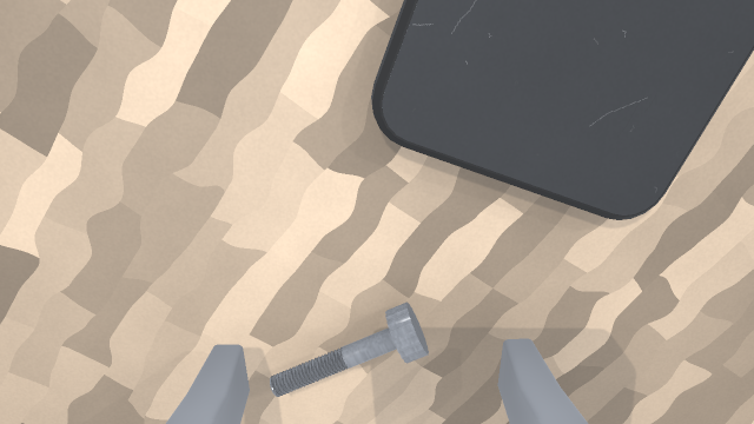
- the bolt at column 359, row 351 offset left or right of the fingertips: 0.4 centimetres to the left
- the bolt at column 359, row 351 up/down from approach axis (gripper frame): 0.3 centimetres up
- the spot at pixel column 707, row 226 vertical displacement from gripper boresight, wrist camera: 3.0 centimetres up
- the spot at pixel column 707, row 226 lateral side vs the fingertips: Right
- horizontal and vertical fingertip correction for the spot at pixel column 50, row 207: 7.7 centimetres to the left, 4.0 centimetres up
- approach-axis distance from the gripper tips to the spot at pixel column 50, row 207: 1.1 centimetres
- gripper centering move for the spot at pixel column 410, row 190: 0.9 centimetres to the right, 4.3 centimetres up
